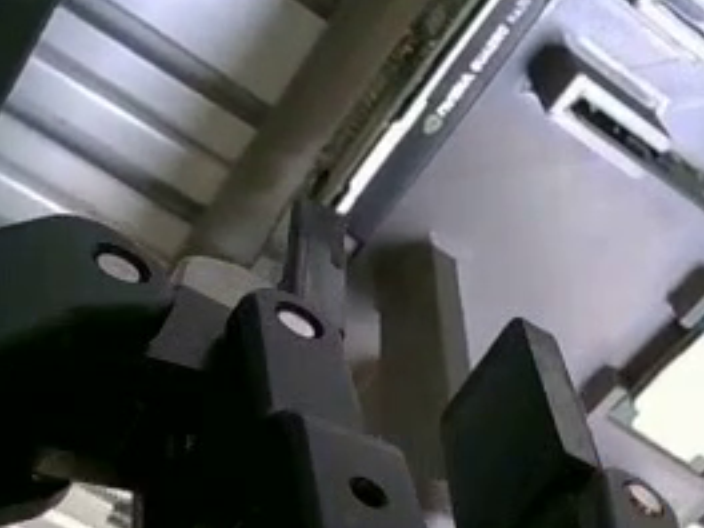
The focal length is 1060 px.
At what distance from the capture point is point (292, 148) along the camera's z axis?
0.325 meters

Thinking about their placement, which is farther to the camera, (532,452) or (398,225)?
(398,225)

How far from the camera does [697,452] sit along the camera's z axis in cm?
35.8

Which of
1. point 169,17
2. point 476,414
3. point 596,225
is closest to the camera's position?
point 476,414

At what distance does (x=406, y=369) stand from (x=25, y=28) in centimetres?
14.0

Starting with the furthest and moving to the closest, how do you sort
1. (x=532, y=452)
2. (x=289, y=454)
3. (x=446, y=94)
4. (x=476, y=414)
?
(x=446, y=94) > (x=476, y=414) > (x=532, y=452) > (x=289, y=454)

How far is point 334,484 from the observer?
3.28 inches

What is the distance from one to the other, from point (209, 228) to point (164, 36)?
61mm

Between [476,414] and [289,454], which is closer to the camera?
[289,454]

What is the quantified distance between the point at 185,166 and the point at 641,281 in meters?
0.151

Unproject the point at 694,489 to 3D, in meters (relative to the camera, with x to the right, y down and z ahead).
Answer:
(0.128, 0.084, 0.385)

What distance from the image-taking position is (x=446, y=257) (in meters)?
0.335

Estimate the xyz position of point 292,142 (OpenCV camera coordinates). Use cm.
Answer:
(-1.8, -3.6, 32.4)

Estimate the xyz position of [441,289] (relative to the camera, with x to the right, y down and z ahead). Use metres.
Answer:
(0.026, 0.008, 0.312)

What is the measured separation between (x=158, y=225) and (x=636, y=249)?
0.154 meters

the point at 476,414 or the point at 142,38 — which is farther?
the point at 142,38

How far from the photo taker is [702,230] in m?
0.336

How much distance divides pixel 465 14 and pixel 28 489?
0.162 meters

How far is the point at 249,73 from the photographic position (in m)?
0.320

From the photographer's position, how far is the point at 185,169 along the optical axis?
1.097 feet

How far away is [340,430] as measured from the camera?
92mm

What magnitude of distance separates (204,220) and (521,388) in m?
0.215

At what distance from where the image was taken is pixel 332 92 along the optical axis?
0.316 m
